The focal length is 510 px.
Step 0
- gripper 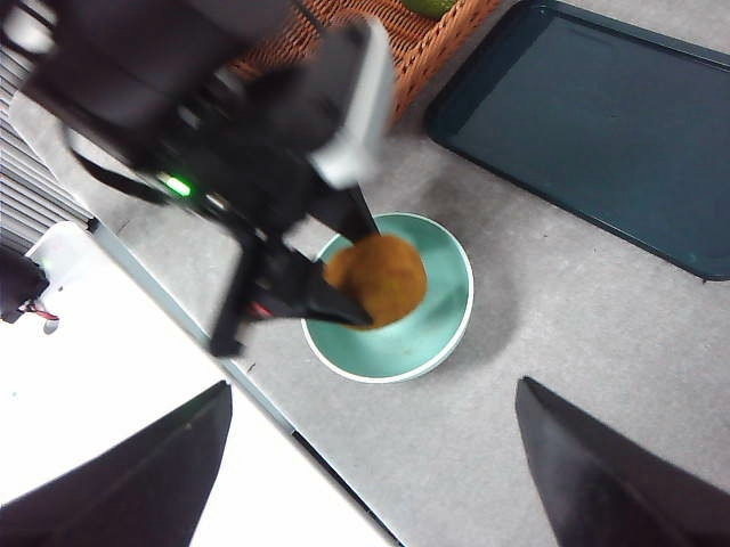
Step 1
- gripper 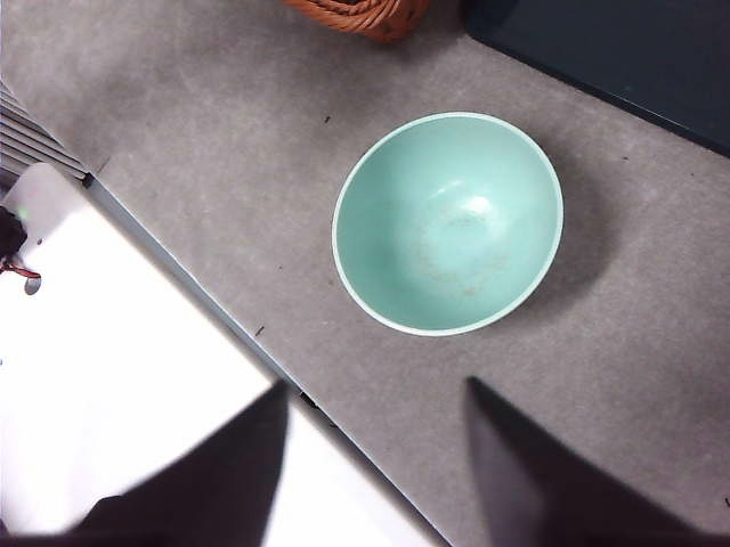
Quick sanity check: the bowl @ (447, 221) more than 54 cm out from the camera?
no
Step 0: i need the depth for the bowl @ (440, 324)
Roughly 36.5 cm from the viewpoint.
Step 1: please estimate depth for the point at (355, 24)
Depth: 30.5 cm.
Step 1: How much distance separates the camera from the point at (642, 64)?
Somewhere near 29.5 cm.
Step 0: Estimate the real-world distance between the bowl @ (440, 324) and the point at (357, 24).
Around 22.5 cm.
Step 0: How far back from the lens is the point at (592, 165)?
It's 38.2 cm away.
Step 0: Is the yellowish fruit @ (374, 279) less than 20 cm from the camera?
no
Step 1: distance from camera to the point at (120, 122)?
Approximately 44.5 cm.
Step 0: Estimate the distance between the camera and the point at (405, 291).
The camera is 29.6 cm from the point at (405, 291).
